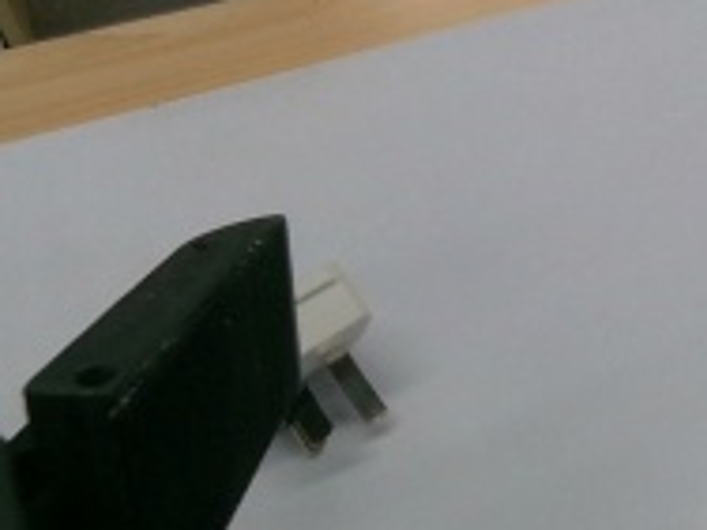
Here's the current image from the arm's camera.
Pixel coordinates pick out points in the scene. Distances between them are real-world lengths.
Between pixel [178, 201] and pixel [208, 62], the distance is 10.6 centimetres.
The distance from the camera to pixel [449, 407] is 21.3 centimetres.
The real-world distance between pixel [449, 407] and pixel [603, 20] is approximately 19.4 centimetres.
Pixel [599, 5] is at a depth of 33.0 centimetres.
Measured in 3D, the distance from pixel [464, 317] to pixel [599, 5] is 17.6 centimetres.
